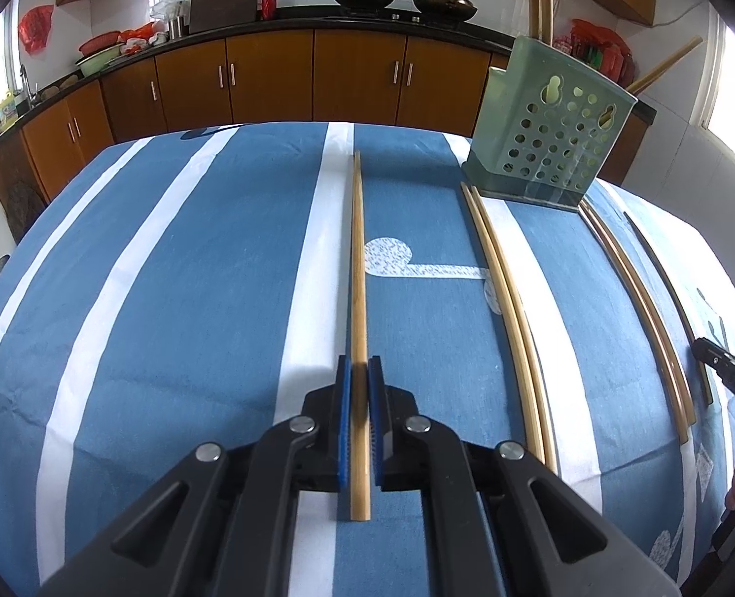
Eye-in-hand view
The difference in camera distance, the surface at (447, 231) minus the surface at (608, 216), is -64 millimeters.
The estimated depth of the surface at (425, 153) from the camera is 271 millimeters.
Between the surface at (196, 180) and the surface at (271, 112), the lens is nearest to the surface at (196, 180).
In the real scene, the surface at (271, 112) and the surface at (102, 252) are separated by 1273 millimeters, point to point.
